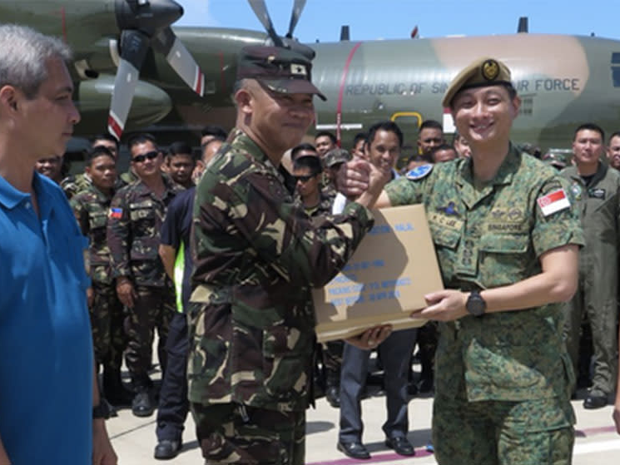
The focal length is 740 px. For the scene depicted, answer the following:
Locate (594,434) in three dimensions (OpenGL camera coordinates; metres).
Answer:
(2.10, -1.50, -5.51)

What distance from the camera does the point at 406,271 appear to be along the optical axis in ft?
8.03

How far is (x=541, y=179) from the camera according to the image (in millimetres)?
2531

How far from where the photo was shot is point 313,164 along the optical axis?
613 cm

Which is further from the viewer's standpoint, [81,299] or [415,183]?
[415,183]

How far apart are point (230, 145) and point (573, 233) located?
3.78 feet

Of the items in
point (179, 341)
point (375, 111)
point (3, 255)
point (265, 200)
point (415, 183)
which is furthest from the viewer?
point (375, 111)

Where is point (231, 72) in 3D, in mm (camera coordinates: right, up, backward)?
(-1653, 3376, -15638)

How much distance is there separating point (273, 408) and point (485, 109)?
1.23 m

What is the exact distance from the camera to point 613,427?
5.68 meters

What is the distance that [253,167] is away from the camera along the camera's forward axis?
88.4 inches

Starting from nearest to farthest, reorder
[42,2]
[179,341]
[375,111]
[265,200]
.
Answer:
1. [265,200]
2. [179,341]
3. [42,2]
4. [375,111]

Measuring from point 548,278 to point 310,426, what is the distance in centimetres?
371

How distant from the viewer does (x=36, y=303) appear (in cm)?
181

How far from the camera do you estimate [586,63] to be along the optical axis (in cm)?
1381

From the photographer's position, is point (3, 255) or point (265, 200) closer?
point (3, 255)

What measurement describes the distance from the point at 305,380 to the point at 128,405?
445 cm

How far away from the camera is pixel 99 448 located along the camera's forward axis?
2256mm

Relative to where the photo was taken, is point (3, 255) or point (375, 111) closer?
point (3, 255)

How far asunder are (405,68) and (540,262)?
12.8 m

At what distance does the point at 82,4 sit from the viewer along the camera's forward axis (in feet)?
39.2

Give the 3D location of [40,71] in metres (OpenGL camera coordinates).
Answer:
(-0.68, 0.41, -1.85)

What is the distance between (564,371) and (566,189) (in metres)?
0.63
